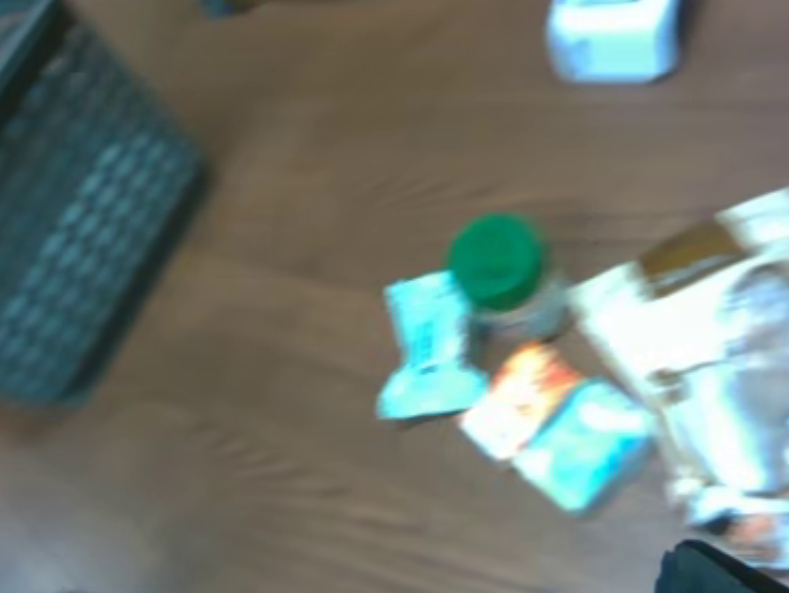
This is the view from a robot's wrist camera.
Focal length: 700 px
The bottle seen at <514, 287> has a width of 5.6 cm.
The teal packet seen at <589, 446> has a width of 5.3 cm.
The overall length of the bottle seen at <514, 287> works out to 9.3 cm.
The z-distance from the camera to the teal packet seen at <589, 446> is 42.7 cm.
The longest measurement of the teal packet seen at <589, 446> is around 7.8 cm.
